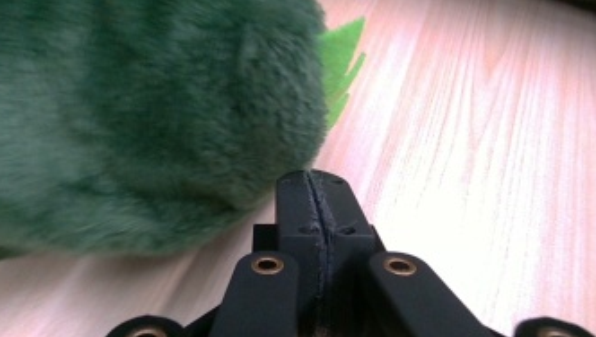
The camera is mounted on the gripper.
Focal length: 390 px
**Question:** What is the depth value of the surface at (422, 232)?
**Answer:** 5.9 in from the camera.

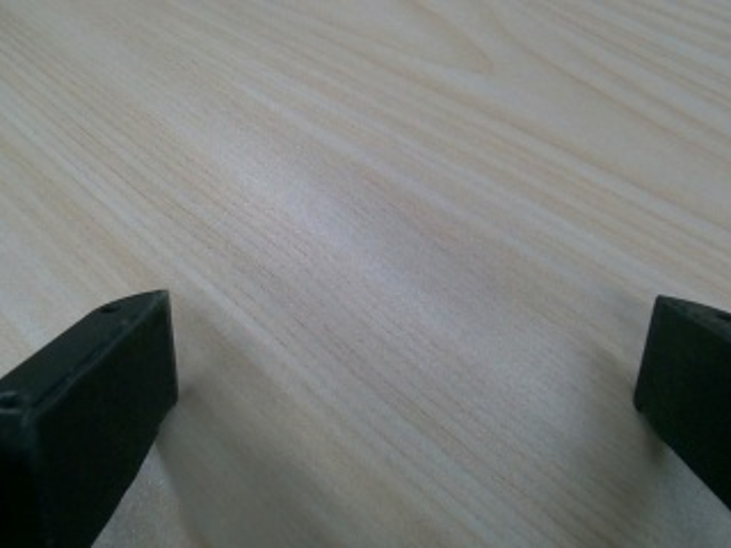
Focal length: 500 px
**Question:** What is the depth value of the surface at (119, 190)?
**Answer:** 4.7 in from the camera.

